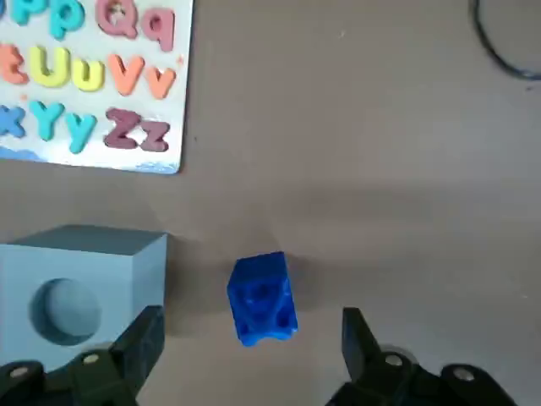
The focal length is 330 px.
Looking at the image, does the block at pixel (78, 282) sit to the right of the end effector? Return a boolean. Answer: False
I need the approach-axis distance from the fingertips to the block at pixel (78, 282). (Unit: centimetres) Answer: 7.4
